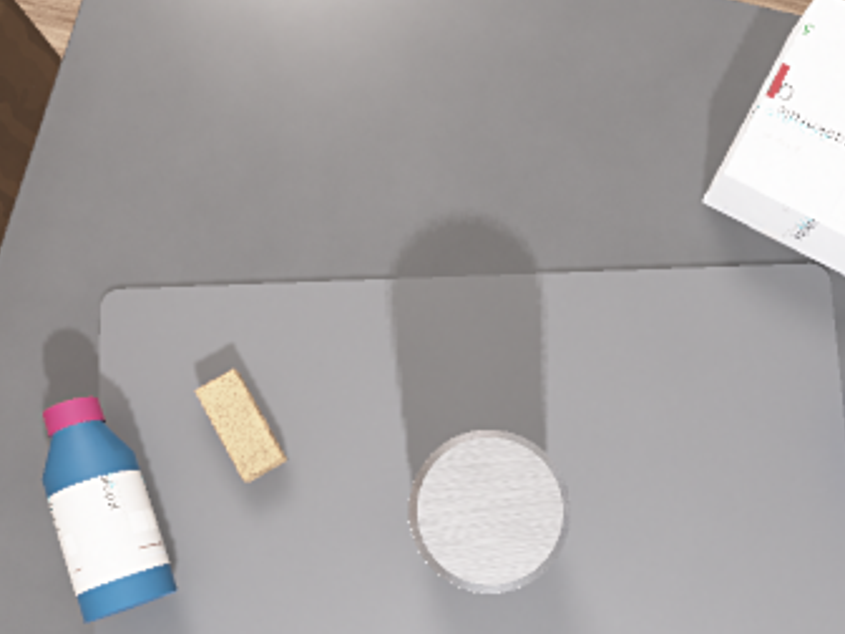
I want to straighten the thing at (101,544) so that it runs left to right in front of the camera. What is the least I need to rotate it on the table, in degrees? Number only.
70

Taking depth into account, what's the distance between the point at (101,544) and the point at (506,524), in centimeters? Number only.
21.2

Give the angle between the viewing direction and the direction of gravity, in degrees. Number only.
13

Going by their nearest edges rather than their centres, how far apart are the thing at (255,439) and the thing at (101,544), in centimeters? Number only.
4.4

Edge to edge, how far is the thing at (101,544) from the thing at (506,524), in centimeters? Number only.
13.1

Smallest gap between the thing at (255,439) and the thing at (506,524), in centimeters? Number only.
7.7

